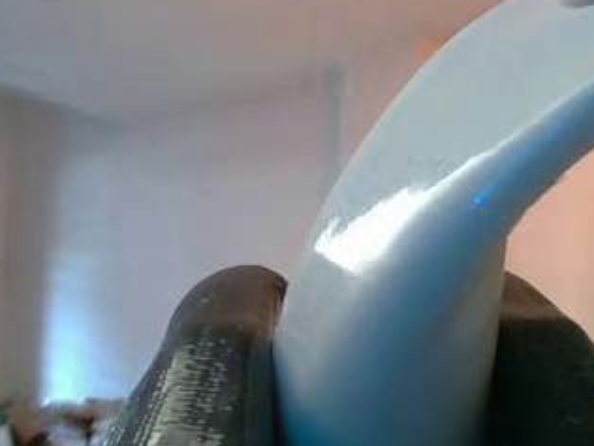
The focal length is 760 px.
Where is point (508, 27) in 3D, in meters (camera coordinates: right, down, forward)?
(0.019, -0.018, 0.073)

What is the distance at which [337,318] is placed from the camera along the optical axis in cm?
6.2

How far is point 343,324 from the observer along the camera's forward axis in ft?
0.203

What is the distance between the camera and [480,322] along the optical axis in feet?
0.201

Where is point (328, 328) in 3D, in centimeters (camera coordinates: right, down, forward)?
(0.3, 0.9, 6.3)

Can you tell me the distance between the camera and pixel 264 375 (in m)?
0.066

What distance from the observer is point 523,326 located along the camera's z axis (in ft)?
0.224

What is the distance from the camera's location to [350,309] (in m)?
0.061

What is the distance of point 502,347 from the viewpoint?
6.7 cm

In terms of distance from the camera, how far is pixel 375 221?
2.49 inches

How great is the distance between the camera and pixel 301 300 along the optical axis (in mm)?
66

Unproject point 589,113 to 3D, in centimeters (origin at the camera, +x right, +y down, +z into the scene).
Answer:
(2.2, -0.8, 6.0)
